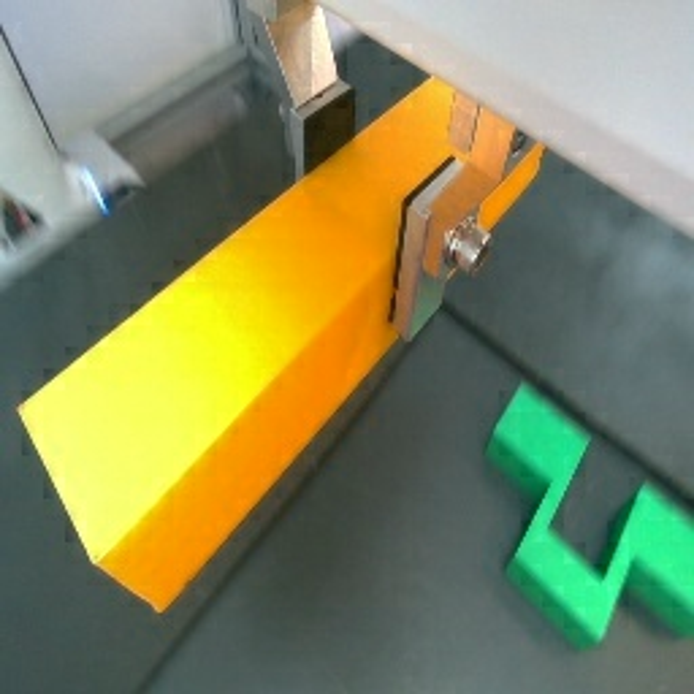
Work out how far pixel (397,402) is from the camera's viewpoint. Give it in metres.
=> 0.390 m
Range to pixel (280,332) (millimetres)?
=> 114 mm
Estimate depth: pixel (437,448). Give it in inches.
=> 14.5 in
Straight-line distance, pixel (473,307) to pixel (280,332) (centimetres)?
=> 34.2 cm
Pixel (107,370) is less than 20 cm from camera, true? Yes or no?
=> yes
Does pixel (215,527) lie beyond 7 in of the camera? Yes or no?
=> no
